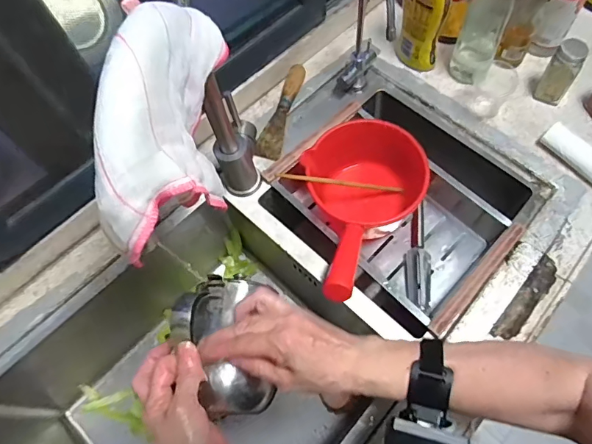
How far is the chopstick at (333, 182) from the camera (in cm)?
67.1
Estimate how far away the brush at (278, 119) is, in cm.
73.0
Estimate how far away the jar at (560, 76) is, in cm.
74.2
